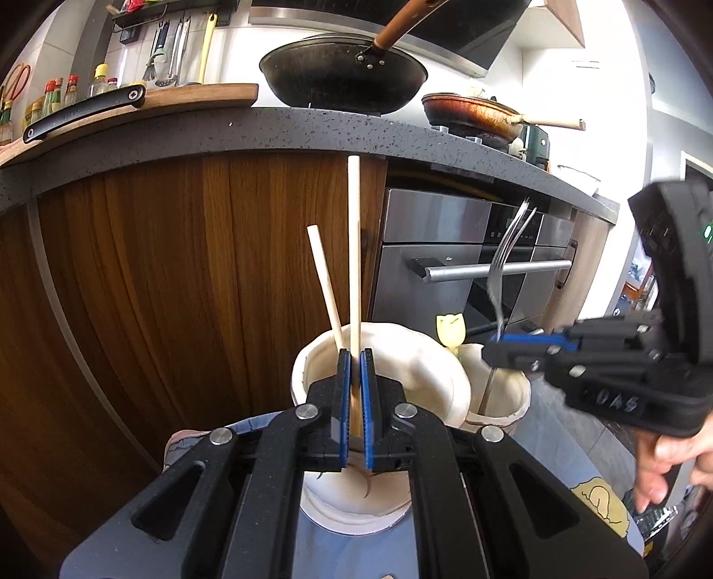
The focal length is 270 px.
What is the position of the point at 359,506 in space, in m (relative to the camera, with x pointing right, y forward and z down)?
(0.003, 0.105, 0.106)

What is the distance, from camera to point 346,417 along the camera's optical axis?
7.8 cm

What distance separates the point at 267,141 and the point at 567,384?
291 millimetres

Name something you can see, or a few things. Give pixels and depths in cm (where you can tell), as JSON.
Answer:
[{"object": "dark counter", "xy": [312, 129], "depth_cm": 23.5}, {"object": "wooden chopstick", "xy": [354, 250]}, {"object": "fork", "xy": [495, 283]}, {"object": "wok", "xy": [343, 75], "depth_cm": 36.5}, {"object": "oven", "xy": [467, 267], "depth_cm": 39.1}, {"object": "cream ceramic jar", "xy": [428, 370], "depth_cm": 14.0}]

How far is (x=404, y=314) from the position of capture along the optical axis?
44.1cm

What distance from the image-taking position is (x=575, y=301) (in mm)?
795

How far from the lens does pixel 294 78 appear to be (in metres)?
0.38

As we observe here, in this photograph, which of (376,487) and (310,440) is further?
(376,487)

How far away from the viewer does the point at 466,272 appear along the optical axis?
389mm

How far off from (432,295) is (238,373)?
0.34 m

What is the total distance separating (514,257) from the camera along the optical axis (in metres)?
0.49

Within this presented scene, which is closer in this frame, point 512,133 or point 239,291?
point 239,291

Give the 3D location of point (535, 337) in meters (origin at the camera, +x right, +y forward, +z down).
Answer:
(0.109, 0.136, 0.027)

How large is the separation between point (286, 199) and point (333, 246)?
0.09 metres

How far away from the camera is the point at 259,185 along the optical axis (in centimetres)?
26.7

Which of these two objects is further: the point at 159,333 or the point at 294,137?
the point at 159,333

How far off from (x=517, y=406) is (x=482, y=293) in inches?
15.04

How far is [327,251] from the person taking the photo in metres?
0.34
